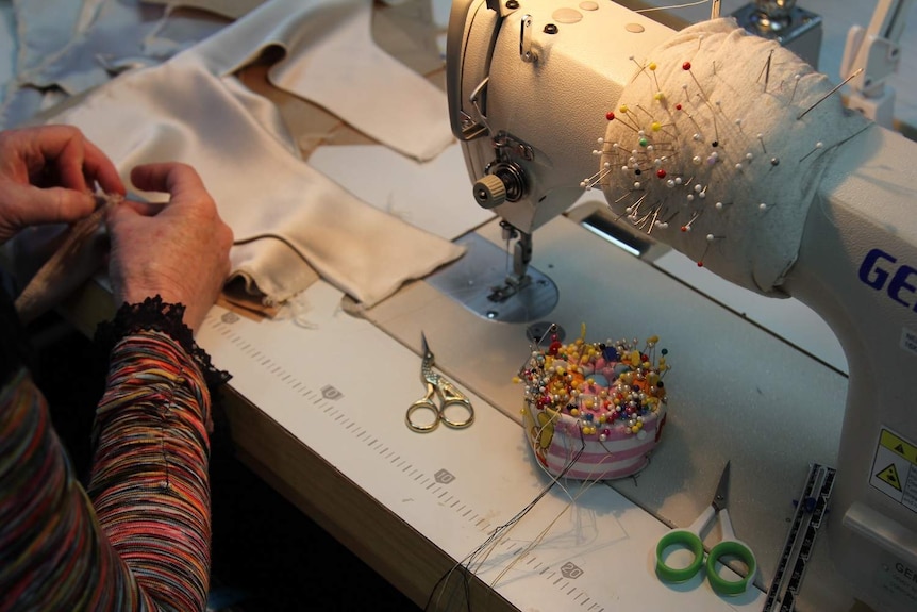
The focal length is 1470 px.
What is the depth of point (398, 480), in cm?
111.9
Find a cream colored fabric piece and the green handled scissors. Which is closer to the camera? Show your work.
Cream colored fabric piece: pixel (257, 182), depth: about 138.3 cm
Green handled scissors: pixel (715, 551), depth: about 105.8 cm
Compare the depths: 105.8 < 138.3
Closer: green handled scissors
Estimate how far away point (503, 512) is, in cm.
109.4
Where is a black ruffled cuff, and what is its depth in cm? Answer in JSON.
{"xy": [163, 325], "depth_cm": 115.3}
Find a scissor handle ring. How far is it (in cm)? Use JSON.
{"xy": [738, 555], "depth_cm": 106.4}
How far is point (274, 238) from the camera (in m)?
1.313
